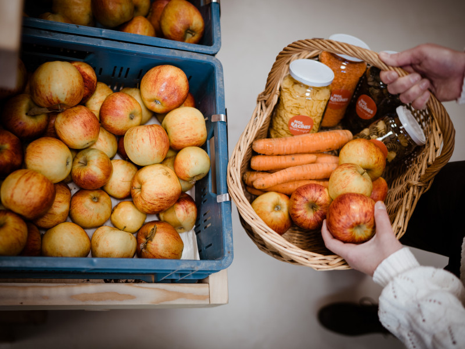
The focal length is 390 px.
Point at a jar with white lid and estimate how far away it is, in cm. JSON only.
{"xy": [301, 99], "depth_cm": 61.7}
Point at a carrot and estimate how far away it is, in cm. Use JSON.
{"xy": [304, 142], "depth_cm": 65.4}
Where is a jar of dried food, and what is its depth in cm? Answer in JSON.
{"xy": [342, 79], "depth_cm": 65.4}
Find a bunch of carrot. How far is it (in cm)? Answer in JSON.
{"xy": [293, 161], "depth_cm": 65.1}
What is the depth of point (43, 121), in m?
0.553
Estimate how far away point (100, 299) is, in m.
0.553
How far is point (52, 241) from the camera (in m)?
0.526
